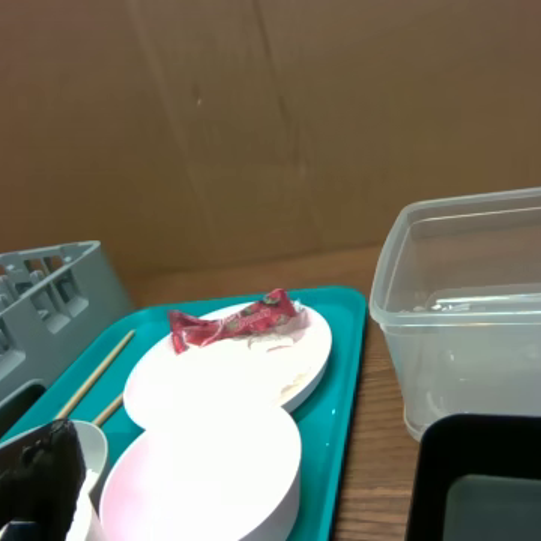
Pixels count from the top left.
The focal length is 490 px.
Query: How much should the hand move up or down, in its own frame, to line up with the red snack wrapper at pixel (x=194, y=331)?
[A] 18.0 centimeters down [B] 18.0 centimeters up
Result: [A] 18.0 centimeters down
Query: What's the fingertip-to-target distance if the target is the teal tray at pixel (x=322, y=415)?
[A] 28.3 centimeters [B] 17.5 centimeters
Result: [A] 28.3 centimeters
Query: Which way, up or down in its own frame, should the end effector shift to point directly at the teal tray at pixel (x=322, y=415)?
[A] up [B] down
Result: [B] down
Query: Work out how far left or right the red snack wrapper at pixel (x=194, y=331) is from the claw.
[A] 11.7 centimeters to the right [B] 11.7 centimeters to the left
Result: [B] 11.7 centimeters to the left
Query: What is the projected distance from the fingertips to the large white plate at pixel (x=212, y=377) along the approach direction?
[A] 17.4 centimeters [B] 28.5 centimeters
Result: [B] 28.5 centimeters
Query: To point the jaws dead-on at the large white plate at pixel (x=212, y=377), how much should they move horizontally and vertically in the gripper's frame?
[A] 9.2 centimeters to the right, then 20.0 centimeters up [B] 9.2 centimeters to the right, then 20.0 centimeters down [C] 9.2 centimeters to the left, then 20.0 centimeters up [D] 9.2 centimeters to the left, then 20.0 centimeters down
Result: [D] 9.2 centimeters to the left, then 20.0 centimeters down
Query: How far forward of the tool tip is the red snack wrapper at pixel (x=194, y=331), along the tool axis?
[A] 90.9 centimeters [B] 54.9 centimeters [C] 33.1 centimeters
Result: [C] 33.1 centimeters
